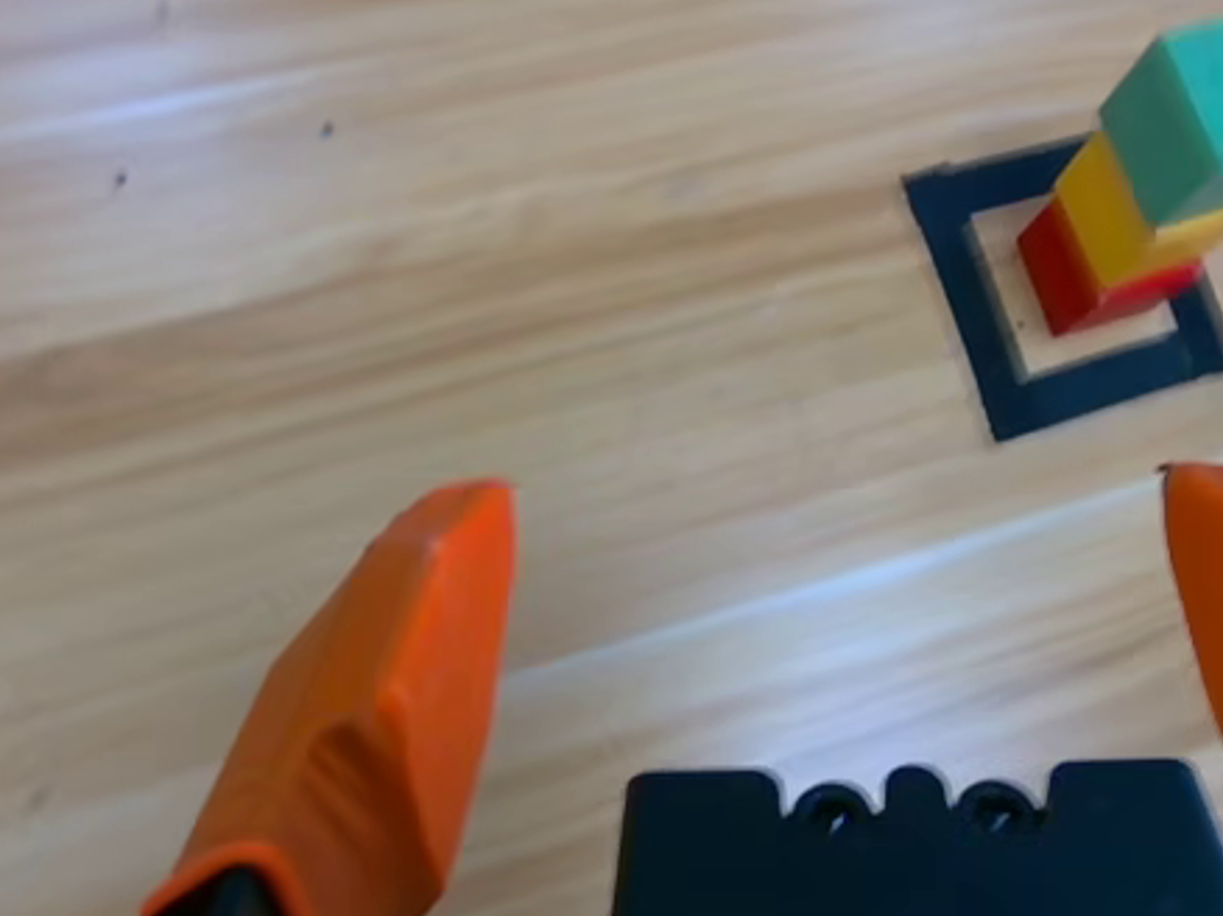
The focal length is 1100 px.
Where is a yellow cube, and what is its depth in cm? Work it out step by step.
Position in the image: (1121, 247)
Endpoints: (1057, 187), (1198, 256)
Span in pixels = √((1198 - 1057)² + (256 - 187)²) = 157 px
Real span ≈ 4.8 cm
Depth = focal length · real span / span in pixels = 1100 · 4.8 / 157 = 33.6 cm
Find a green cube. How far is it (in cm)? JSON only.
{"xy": [1218, 110], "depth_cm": 28.3}
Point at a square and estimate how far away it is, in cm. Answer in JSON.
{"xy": [1020, 400], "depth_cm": 38.6}
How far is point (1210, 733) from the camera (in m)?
0.369
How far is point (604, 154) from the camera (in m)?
0.384
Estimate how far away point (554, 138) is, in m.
0.382
